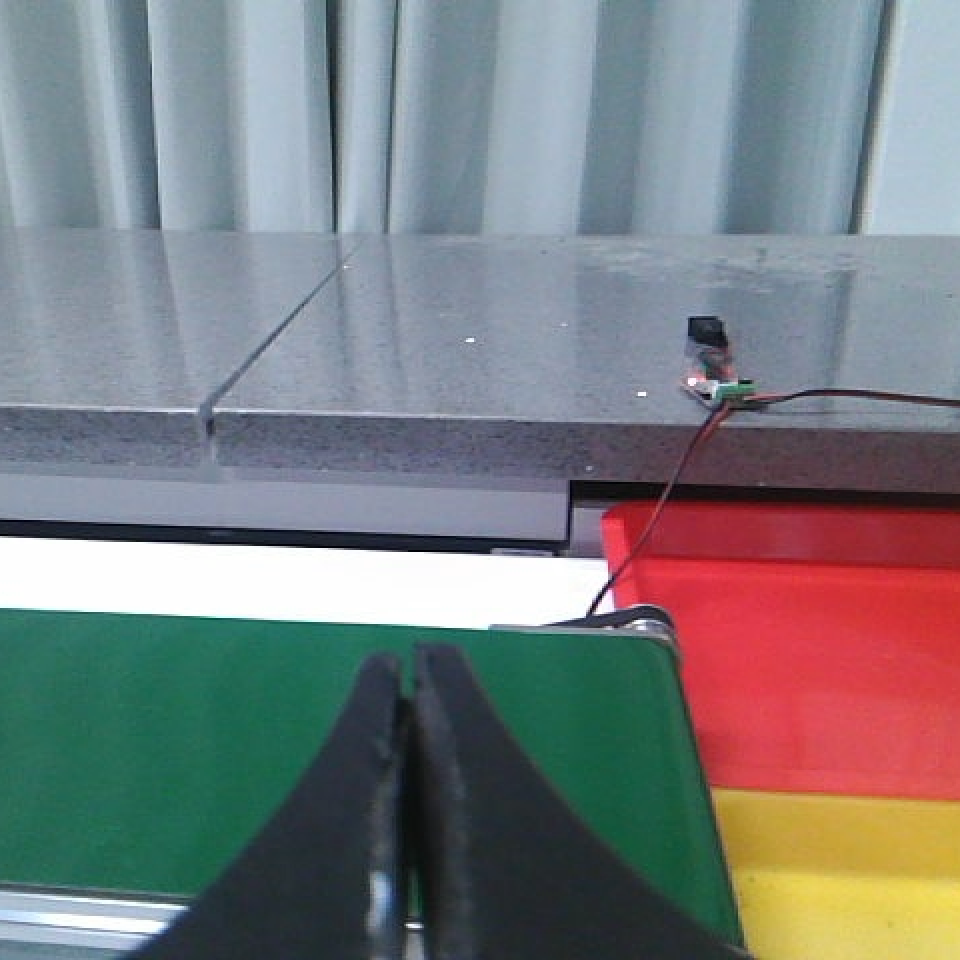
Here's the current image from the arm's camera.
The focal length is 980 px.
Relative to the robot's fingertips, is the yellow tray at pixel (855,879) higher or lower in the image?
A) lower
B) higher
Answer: A
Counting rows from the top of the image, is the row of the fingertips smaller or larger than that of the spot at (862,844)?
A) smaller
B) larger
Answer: A
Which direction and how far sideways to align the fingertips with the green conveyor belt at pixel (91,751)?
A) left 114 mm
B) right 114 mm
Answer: A
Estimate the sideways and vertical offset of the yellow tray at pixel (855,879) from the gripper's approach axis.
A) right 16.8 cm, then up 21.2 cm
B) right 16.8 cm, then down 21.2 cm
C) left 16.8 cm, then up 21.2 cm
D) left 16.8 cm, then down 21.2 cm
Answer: B
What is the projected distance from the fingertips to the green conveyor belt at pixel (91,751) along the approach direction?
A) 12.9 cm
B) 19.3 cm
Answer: B
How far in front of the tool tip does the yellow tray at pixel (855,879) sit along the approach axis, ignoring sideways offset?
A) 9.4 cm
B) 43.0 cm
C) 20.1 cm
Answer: C
